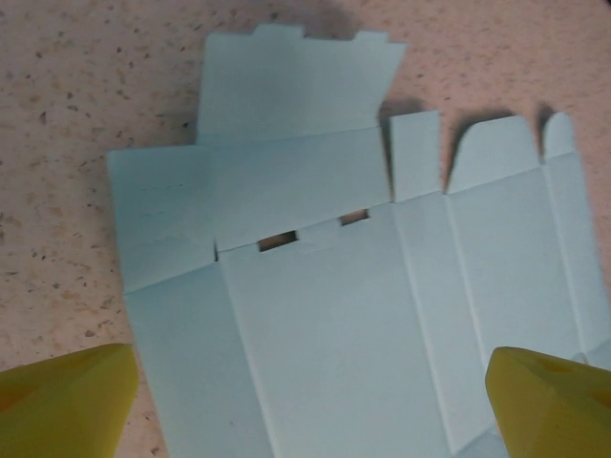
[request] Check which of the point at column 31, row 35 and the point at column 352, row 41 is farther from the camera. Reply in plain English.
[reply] It's the point at column 352, row 41.
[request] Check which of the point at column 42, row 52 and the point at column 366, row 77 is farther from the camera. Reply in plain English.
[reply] It's the point at column 366, row 77.
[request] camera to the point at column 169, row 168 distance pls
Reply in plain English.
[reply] The depth is 0.152m.
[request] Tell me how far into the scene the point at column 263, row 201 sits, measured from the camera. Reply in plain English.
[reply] About 0.170m from the camera.
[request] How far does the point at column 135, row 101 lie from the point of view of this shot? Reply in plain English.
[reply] Estimated at 0.148m.
